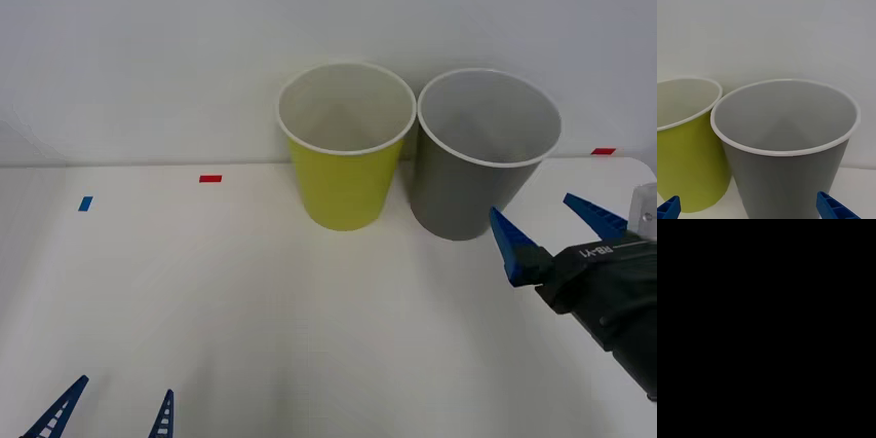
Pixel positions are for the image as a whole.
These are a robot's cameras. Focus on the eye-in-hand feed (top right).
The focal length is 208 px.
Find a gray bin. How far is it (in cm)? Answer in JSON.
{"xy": [784, 165], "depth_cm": 23.2}
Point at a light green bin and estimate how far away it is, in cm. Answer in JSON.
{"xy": [673, 155], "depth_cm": 32.4}
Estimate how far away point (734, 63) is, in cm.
39.6
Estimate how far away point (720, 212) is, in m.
0.434
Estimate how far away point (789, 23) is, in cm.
33.3
